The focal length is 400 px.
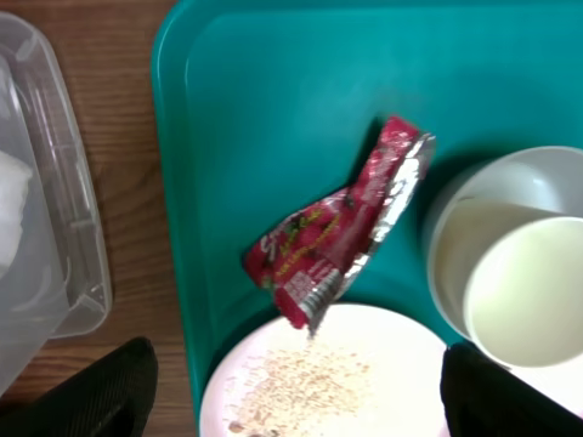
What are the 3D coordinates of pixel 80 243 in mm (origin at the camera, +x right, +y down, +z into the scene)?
(-131, 16, 248)

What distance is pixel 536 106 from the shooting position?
0.241 metres

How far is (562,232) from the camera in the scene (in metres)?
0.171

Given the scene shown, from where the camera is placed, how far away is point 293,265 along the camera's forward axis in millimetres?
239

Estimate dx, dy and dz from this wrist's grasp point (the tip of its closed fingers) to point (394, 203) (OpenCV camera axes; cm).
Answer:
(5.6, -4.2, 12.4)

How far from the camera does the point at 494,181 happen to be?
235 mm

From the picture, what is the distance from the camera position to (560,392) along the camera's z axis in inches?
11.47

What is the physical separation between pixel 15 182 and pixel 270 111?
0.152m

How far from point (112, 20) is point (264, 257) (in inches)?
6.38

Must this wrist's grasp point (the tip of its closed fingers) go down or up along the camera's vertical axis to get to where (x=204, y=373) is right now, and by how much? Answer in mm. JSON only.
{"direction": "down", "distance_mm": 71}

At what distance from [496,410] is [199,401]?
0.241 m

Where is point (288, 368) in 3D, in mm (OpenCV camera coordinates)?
(-2, 104, 272)

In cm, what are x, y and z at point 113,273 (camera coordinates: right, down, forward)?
(-11.6, 3.6, 26.1)

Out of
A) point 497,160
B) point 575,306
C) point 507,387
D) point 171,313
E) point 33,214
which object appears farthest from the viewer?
point 171,313

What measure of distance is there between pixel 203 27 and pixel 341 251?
5.87 inches

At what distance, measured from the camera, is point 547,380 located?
0.287 meters

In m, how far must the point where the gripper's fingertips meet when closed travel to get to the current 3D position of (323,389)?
0.199

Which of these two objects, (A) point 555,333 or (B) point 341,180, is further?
(B) point 341,180

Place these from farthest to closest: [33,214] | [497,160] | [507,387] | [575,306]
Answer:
[33,214] > [497,160] > [575,306] > [507,387]

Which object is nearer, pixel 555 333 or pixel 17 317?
pixel 555 333

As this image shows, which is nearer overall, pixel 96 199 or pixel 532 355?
pixel 532 355

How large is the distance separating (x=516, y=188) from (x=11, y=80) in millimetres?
299

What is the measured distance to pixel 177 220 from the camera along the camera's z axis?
237 mm

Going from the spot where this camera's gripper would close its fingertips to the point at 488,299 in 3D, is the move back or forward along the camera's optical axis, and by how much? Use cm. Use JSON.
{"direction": "forward", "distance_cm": 8.9}

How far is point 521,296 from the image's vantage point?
182 mm

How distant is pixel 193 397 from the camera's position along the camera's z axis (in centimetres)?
26.8

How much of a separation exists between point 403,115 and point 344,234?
0.082 metres
